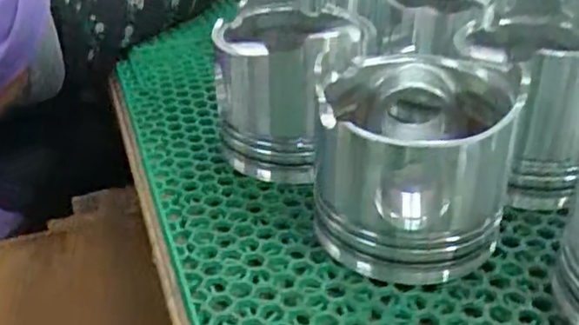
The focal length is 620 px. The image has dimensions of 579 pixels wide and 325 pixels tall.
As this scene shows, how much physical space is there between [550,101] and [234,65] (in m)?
0.165

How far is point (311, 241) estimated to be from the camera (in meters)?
0.311

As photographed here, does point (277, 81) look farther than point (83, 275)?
No

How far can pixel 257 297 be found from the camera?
0.279m

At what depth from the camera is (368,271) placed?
0.289 m

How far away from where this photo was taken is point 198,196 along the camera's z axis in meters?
0.343

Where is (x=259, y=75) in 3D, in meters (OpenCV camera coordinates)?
(-0.017, -0.048, 0.340)

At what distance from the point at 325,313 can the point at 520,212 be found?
5.07 inches

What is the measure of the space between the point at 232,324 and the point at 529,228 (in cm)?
16.0

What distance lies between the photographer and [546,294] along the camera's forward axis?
0.905 ft

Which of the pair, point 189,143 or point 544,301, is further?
point 189,143

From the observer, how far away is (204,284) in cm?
28.6

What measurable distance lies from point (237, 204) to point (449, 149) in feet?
0.425

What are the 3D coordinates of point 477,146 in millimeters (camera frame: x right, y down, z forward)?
(77, -7, 253)

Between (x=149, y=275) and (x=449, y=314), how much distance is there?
15.57 inches

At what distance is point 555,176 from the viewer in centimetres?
31.9

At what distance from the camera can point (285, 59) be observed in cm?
32.7

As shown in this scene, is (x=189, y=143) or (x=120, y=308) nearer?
(x=189, y=143)

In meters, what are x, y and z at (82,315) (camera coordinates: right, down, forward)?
(-0.207, 0.153, 0.617)

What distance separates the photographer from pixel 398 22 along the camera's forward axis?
15.82 inches

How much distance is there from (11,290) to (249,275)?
1.328ft

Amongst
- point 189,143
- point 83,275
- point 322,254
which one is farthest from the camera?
point 83,275

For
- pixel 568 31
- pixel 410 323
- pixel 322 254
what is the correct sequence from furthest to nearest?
pixel 568 31, pixel 322 254, pixel 410 323
